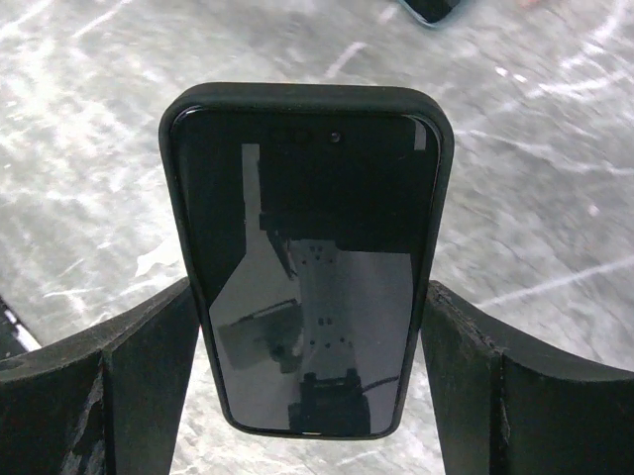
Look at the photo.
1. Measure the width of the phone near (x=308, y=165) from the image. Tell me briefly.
To fit around the phone near (x=308, y=165), the fingers should spread 75 mm.
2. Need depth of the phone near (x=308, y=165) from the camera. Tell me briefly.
The phone near (x=308, y=165) appears at a camera distance of 113 mm.
